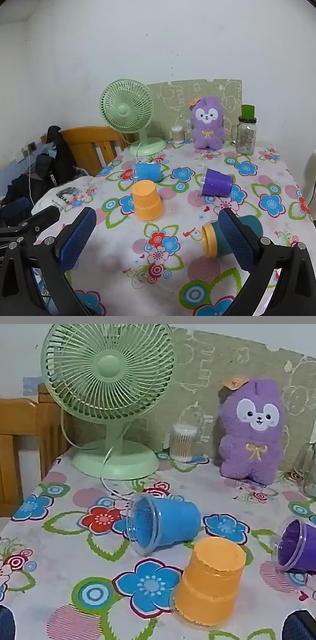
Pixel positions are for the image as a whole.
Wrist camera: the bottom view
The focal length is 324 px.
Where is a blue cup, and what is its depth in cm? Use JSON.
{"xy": [164, 524], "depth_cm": 39.0}
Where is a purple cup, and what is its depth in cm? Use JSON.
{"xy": [308, 546], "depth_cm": 37.0}
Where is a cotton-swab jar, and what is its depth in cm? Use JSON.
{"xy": [183, 444], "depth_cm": 67.6}
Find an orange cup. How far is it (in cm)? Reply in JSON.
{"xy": [209, 581], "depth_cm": 29.5}
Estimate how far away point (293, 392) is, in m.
0.633
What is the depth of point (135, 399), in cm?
49.2
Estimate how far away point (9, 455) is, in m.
0.734
